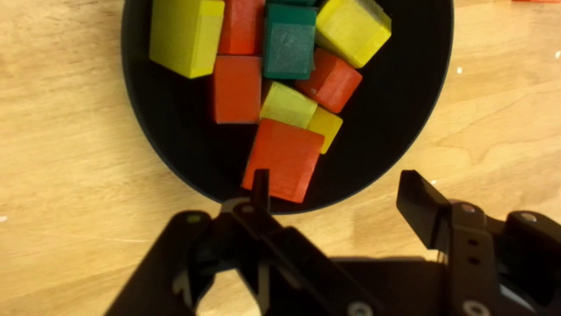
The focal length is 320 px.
Query: Can you tell me which is farther away, the point at x=543, y=105 or the point at x=433, y=50? Answer in a sentence.
Result: For the point at x=543, y=105 versus the point at x=433, y=50, the deeper object is the point at x=543, y=105.
Query: How far does the yellow block at pixel x=355, y=32 lie from the point of view of this shot, in meters? Answer in a sentence.
Result: From the lens, the yellow block at pixel x=355, y=32 is about 0.184 metres away.
Query: How far back from the lens is the green block at pixel x=289, y=46, in meters? Answer in a sentence.
Result: Measured from the camera, the green block at pixel x=289, y=46 is 0.177 metres away.
Query: Depth to the red block at pixel x=284, y=158, please. [meters] Answer in a sentence.
Result: In this image, the depth of the red block at pixel x=284, y=158 is roughly 0.196 metres.
